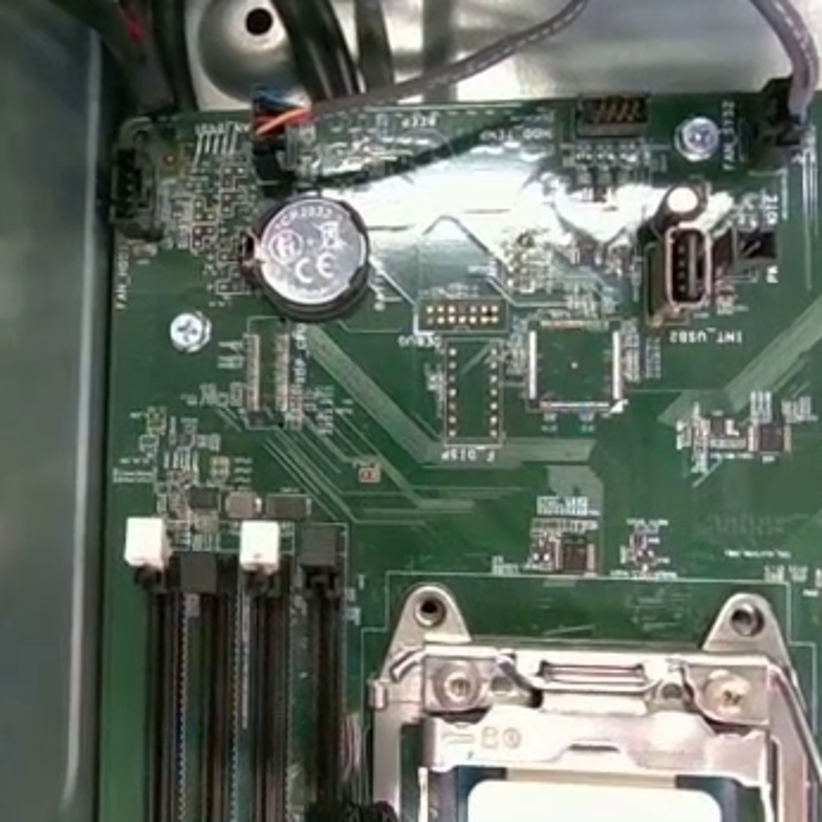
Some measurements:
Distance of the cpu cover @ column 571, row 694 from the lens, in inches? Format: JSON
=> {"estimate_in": 6.5}
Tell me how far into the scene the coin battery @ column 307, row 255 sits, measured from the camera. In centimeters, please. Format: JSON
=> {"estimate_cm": 17.6}
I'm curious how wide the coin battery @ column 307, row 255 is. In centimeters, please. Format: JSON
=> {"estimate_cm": 2.3}
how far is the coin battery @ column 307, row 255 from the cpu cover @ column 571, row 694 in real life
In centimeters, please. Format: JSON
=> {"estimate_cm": 9.2}
